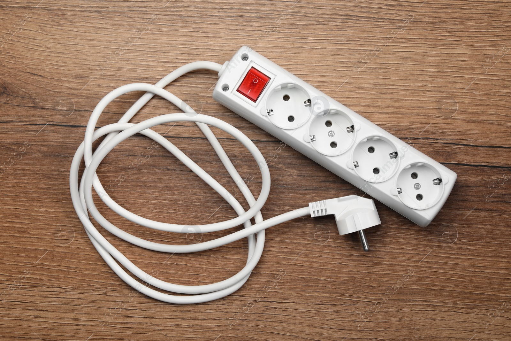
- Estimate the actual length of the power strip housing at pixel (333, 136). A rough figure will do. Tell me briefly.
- About 9in.
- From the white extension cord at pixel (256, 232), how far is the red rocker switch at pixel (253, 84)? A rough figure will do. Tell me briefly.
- 5in
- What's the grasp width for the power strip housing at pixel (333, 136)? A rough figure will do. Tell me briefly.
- Something like 2in.
